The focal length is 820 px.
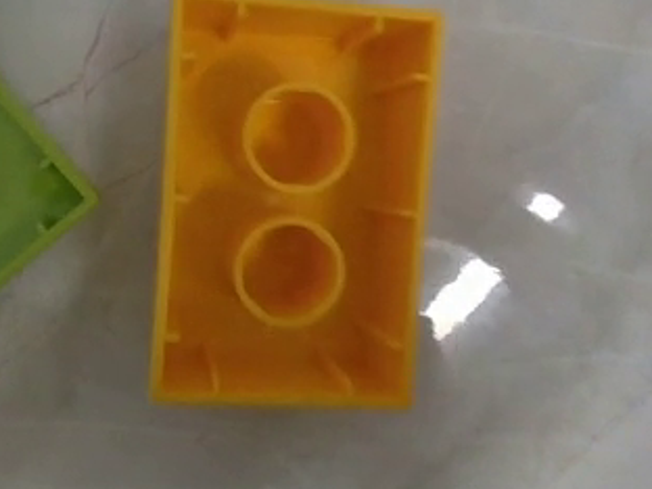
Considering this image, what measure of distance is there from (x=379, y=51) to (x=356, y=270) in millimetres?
28

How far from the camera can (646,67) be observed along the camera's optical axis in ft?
0.420

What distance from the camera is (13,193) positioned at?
0.335ft

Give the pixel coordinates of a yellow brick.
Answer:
[295, 199]

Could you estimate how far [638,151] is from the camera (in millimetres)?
129

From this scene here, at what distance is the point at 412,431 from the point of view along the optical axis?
12.6cm

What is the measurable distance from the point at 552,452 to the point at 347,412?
0.034 m

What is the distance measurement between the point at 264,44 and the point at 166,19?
0.016 metres

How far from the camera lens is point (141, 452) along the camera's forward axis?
117 millimetres

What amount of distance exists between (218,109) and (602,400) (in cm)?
7.6

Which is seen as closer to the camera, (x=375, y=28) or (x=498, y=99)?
(x=375, y=28)

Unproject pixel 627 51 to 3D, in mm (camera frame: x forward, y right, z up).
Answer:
(127, 46, 29)

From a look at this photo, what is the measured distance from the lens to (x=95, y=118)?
111mm

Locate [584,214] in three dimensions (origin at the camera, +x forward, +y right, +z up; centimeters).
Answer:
(12.8, 3.9, 0.5)

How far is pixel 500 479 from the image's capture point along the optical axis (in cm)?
13.0

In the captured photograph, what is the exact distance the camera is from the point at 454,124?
4.82 inches

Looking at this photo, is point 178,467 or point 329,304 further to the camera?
point 178,467
